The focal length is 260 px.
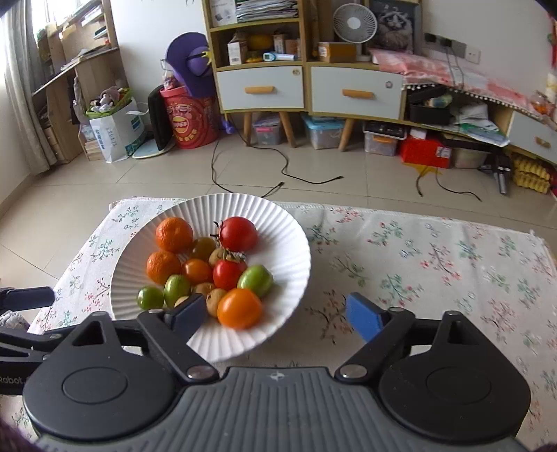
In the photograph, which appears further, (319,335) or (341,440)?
(319,335)

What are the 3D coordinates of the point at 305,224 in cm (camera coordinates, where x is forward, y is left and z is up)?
(31.0, -3.5, 1.4)

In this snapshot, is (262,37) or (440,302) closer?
(440,302)

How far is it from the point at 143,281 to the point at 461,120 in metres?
1.15

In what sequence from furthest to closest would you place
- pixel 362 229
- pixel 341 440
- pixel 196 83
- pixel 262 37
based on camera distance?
pixel 196 83
pixel 262 37
pixel 362 229
pixel 341 440

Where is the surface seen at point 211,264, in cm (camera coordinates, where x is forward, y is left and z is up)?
(25.5, 6.5, -2.8)

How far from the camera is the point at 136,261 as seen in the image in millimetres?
257

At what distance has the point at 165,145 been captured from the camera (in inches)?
48.05

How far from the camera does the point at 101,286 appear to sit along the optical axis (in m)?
0.28

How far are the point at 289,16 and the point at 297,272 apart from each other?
0.93 metres

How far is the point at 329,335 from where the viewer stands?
0.22m

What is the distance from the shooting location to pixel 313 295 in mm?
245

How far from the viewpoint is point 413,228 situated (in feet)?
0.96

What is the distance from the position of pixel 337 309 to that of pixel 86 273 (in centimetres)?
33.3

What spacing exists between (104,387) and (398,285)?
10.40 inches

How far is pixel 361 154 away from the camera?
1.04 meters

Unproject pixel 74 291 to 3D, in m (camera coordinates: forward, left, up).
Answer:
(0.272, 0.278, -0.077)

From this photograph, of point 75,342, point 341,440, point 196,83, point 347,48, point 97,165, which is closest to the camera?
point 341,440

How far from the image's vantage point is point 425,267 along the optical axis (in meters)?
0.26

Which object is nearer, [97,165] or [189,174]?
[189,174]

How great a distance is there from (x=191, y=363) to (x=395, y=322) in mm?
72

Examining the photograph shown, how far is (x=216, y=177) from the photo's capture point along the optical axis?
1.01 metres

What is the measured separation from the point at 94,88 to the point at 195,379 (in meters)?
1.75
